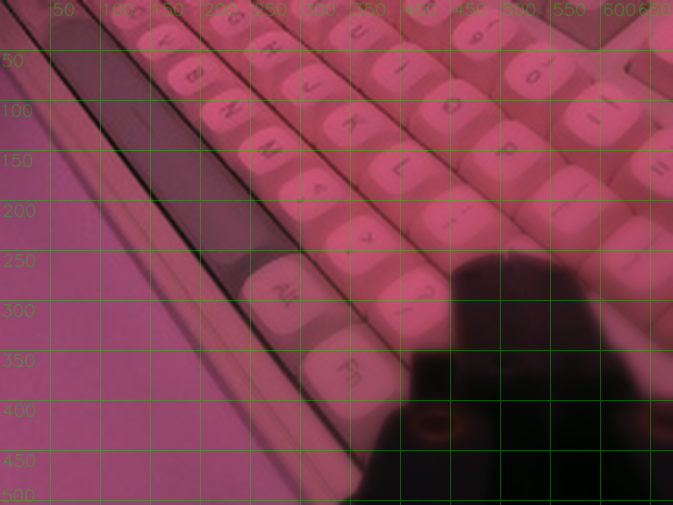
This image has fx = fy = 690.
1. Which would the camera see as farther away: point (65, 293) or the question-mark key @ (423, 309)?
Point (65, 293)
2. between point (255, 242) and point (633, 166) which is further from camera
Point (255, 242)
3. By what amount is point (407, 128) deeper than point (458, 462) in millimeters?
About 103 millimeters
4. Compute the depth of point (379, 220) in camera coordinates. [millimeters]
About 150 millimeters
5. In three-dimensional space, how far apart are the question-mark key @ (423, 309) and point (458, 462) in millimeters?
About 72 millimeters
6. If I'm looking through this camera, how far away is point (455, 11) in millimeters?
About 170 millimeters
